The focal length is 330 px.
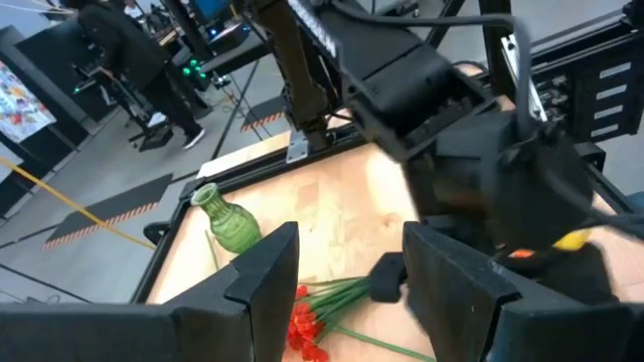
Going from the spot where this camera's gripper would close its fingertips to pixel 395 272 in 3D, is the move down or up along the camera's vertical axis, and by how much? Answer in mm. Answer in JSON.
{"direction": "down", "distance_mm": 63}

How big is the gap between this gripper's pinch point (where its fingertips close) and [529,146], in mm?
118

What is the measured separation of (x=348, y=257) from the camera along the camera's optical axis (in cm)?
47.7

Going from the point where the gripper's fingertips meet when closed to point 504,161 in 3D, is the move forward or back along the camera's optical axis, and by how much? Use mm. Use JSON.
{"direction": "forward", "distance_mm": 57}

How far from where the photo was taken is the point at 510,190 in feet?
0.553

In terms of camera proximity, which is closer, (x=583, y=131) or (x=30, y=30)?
(x=583, y=131)

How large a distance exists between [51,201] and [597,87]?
5423 millimetres

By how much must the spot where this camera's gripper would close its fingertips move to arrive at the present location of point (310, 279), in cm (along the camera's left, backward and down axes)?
(3.1, -36.8, 12.0)

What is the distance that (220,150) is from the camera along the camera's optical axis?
3.122 metres

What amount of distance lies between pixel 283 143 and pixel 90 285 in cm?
249.0

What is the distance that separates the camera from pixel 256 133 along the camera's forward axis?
3029mm

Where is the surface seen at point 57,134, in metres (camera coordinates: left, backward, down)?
(3.958, -4.784, -0.743)

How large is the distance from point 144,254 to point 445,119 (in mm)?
2697

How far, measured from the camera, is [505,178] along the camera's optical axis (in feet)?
0.550

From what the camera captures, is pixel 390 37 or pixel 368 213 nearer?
pixel 390 37

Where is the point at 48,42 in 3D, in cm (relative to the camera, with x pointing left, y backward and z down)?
(366.7, -429.0, -188.3)

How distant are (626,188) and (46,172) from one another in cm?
617.6

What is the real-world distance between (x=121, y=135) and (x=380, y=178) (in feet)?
18.038

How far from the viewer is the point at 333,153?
0.682m

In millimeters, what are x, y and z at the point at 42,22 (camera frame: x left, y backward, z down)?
(3745, -4293, -2149)

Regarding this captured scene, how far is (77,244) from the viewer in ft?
9.936

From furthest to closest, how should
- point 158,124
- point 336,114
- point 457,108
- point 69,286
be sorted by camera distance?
point 158,124
point 69,286
point 336,114
point 457,108

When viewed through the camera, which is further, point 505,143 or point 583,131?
point 583,131

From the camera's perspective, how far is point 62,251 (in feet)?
10.019

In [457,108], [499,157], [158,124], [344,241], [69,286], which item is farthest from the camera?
[158,124]

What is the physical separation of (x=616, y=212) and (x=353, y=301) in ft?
1.036

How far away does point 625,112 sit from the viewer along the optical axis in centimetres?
59.3
